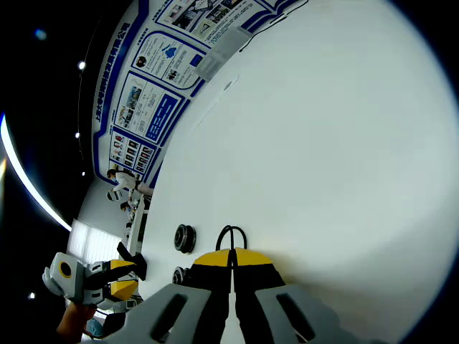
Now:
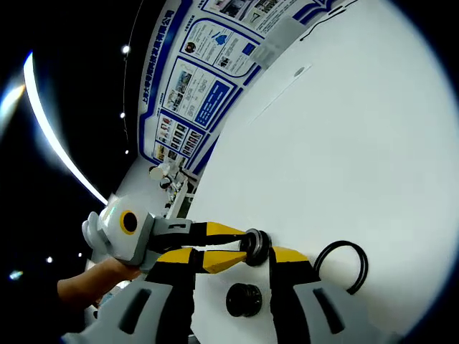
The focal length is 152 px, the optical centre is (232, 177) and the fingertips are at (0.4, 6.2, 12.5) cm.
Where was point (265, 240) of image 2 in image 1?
[190, 232]
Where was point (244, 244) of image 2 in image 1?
[176, 236]
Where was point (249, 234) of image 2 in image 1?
[179, 229]
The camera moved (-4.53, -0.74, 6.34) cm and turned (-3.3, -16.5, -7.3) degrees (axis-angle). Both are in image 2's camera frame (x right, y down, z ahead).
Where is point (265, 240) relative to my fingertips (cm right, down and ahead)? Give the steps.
Match in image 1: (190, 232)
Lens distortion: too large to triangulate
Depth by eye ≈ 15.2 cm
Right of the camera ≈ 3.6 cm
Down from the camera ≈ 6.8 cm
Offset = (right, down, depth) - fingertips = (3.6, 6.8, 15.2) - (0.4, 6.2, 12.5) = (3.2, 0.6, 2.7) cm
If I closed now, would that point be between the fingertips? no
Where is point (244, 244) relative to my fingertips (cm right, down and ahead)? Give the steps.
Match in image 1: (176, 236)
Lens distortion: too large to triangulate
Depth by eye ≈ 16.6 cm
Right of the camera ≈ 1.4 cm
Down from the camera ≈ 7.8 cm
Offset = (right, down, depth) - fingertips = (1.4, 7.8, 16.6) - (0.4, 6.2, 12.5) = (1.0, 1.6, 4.1) cm
If I closed now, would that point be between the fingertips? no
